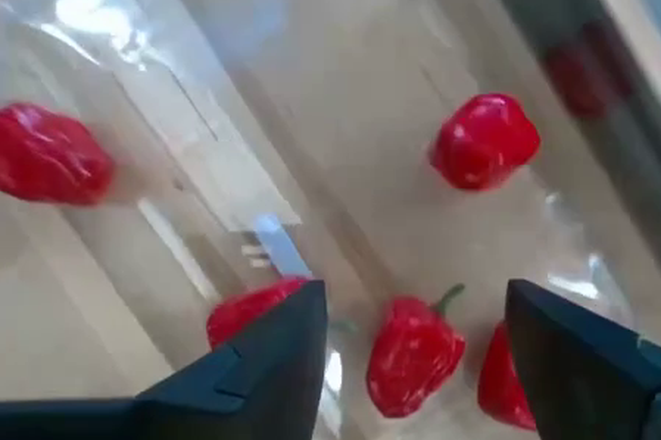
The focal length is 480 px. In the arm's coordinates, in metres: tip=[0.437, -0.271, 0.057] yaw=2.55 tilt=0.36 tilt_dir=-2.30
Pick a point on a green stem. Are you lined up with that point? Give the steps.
Green stem: pixel (457, 289)
Going straight down, the gripper lands at: (401, 272)
Gap right in the image ~ 0.020 m
Gap up in the image ~ -0.006 m
Image right, in the arm's axes = (cos(yaw), sin(yaw)) = (cos(2.55), sin(2.55)) = (-0.830, 0.558)
Image up, in the arm's axes = (-sin(yaw), cos(yaw)) = (-0.558, -0.830)
Move = gap right * image right + gap up * image up = 0.020 * (-0.830, 0.558) + (-0.006) * (-0.558, -0.830) = (-0.013, 0.016) m
Target = tip + move = (0.437, -0.271) + (-0.013, 0.016) = (0.424, -0.255) m
Distance to move = sqrt((-0.013)**2 + 0.016**2) = 0.021 m
Lined up (within 0.02 m)? 0.021 >= 0.02, so no
